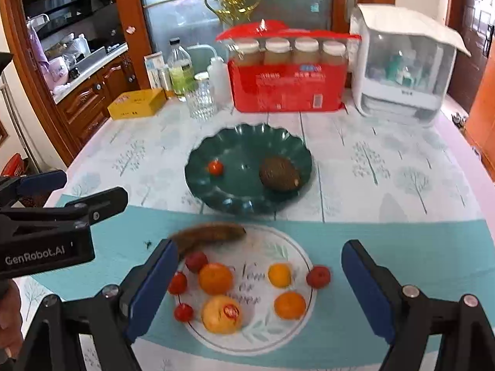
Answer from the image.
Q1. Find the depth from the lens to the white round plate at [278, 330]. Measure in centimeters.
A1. It's roughly 26.1 cm from the lens.

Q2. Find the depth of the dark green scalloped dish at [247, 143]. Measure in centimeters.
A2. It's roughly 50.8 cm from the lens.

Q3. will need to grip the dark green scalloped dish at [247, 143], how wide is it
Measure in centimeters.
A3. Around 24.0 cm, I'd say.

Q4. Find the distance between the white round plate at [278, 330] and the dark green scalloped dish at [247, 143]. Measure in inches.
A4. Close to 14.6 in.

